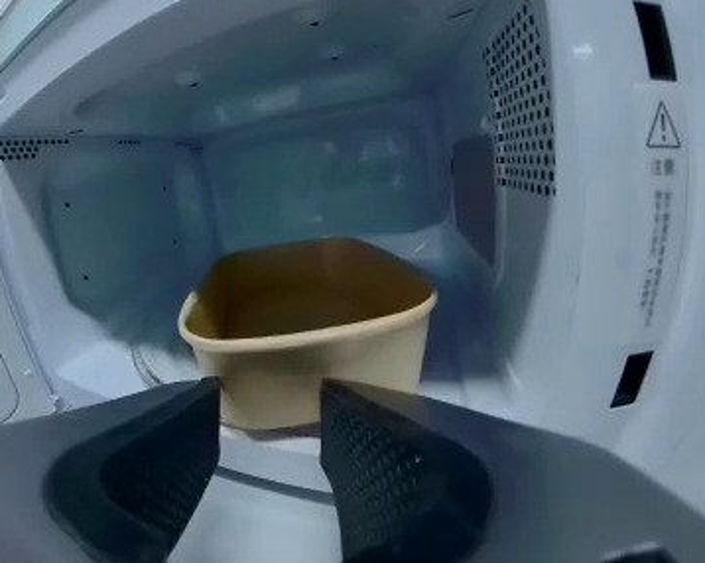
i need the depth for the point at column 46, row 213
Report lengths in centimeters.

It's 15 centimeters away.

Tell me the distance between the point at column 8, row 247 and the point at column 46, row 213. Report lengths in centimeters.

The distance is about 4 centimeters.

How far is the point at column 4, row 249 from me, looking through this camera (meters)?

Somewhere near 0.12 meters.

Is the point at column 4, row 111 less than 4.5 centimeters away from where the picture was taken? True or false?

False

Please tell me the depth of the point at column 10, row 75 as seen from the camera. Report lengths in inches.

Roughly 3 inches.

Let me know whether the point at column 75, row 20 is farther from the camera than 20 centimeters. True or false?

False

